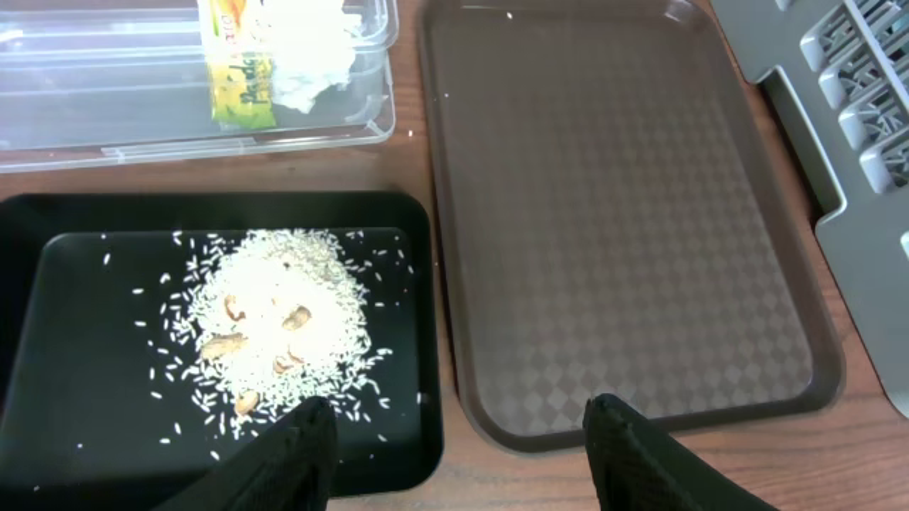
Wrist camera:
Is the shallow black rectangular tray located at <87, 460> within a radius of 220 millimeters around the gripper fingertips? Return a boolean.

false

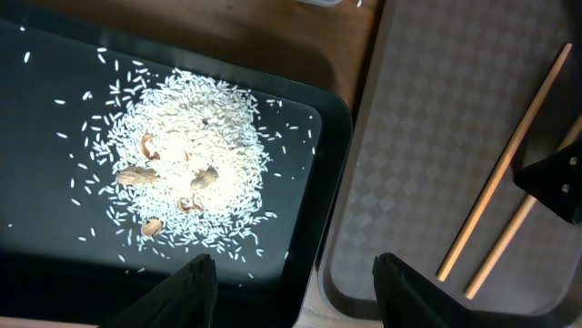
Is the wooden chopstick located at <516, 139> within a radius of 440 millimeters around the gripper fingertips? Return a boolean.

true

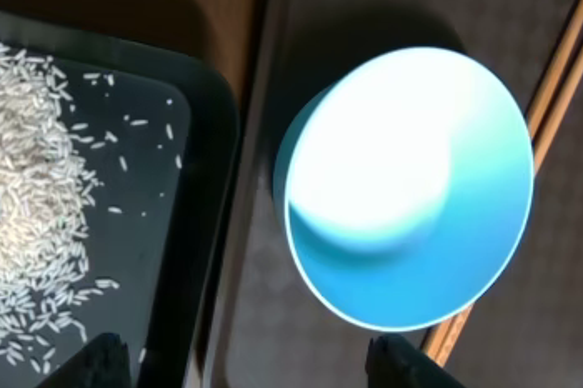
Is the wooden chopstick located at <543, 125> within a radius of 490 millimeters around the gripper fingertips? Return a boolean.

true

